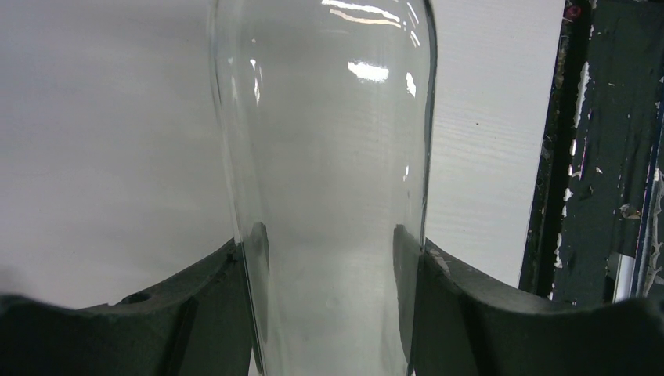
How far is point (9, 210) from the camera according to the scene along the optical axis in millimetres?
220

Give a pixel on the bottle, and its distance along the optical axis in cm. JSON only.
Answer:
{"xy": [329, 172], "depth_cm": 22.7}

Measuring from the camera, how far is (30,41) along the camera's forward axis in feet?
0.72

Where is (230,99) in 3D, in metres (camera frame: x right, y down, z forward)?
(-0.071, -0.059, 0.224)

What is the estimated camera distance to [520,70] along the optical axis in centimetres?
23.9

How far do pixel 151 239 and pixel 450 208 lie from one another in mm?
205

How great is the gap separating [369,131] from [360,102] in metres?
0.02

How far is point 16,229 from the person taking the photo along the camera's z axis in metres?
0.22

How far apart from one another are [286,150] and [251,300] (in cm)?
13.3

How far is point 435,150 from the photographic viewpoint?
0.24 metres

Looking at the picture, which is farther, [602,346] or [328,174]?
[328,174]

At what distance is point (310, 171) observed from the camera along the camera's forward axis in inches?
8.91

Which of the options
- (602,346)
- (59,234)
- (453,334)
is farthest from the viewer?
(59,234)

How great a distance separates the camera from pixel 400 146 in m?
0.23

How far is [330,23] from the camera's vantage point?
22.3 centimetres

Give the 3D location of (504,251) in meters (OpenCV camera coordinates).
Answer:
(0.119, 0.045, 0.240)

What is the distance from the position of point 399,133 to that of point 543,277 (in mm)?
147

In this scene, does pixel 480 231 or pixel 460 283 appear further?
pixel 480 231
